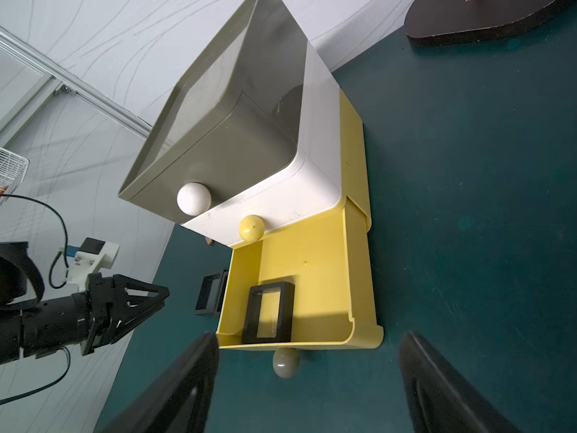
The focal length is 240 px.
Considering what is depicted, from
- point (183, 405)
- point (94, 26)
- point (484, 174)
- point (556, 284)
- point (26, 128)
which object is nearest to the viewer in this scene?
point (183, 405)

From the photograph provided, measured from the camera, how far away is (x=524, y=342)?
17.2 centimetres

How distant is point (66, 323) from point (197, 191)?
0.254m

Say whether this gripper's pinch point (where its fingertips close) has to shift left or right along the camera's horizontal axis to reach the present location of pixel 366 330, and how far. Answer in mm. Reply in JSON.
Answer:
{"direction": "right", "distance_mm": 60}

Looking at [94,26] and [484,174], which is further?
[94,26]

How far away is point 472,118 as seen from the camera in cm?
26.7

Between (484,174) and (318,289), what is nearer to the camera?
(484,174)

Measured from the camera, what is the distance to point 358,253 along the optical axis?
0.245 meters

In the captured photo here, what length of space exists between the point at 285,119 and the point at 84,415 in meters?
0.782

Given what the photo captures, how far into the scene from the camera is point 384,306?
248 mm

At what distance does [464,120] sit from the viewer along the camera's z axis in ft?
0.893

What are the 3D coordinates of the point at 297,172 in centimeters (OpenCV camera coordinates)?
(0.9, -3.5, 20.6)

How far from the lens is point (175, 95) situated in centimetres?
35.0

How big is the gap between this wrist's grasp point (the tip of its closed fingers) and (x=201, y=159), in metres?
0.157

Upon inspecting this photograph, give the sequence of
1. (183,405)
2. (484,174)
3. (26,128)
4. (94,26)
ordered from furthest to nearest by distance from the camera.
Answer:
(26,128)
(94,26)
(484,174)
(183,405)

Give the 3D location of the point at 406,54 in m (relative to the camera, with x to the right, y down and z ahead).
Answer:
(0.195, -0.248, 0.384)

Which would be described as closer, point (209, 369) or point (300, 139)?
point (209, 369)

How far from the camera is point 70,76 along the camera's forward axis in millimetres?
631

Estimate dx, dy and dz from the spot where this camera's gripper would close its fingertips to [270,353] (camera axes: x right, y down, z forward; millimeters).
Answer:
(-31, 115, 222)

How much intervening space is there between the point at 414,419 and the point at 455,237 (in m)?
0.199

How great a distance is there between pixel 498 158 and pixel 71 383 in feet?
2.898

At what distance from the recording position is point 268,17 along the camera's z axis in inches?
8.90

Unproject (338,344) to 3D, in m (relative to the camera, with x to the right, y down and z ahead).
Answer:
(0.044, 0.102, 0.209)

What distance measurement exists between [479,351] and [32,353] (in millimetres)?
464

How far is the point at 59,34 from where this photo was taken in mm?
557

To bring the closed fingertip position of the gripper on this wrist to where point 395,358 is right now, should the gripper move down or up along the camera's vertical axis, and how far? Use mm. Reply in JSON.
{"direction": "down", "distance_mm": 73}

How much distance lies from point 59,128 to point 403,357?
855 mm
